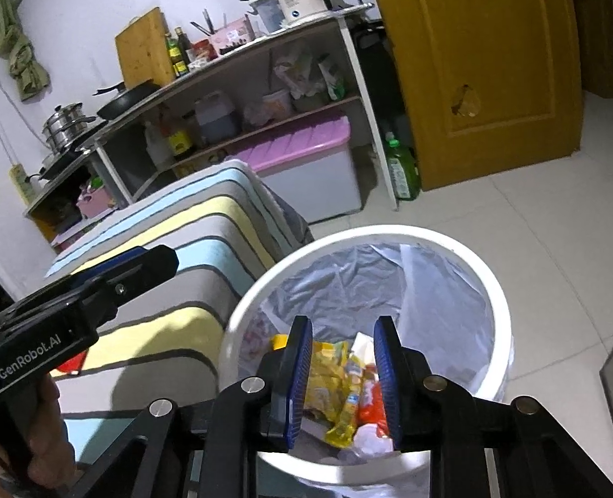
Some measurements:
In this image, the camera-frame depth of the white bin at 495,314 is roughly 18 centimeters.
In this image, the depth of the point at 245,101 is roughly 127 centimeters.
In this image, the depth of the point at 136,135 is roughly 123 centimeters.
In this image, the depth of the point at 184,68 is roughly 111 centimeters.
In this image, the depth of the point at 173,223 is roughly 41 centimeters.
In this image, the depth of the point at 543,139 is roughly 93 centimeters.
